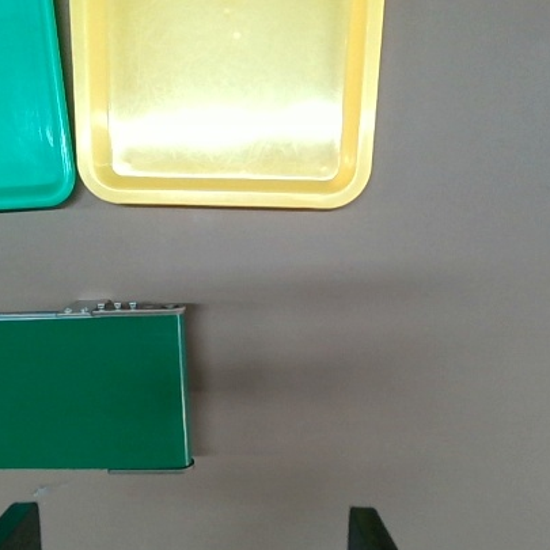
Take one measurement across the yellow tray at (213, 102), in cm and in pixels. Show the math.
True size ≈ 26.4 cm
Edges: (75, 104), (375, 104)
Size in the image = 375 - 75 = 300 px
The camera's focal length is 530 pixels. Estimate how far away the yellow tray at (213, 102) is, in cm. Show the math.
Depth = focal length · true size / size in the image = 530 · 26.4 / 300 = 46.6 cm
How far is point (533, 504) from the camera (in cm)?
57.2
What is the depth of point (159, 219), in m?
0.51
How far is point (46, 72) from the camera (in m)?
0.47
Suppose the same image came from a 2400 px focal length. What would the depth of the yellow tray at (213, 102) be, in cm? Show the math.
Depth = focal length · true size / size in the image = 2400 · 26.4 / 300 = 211.2 cm
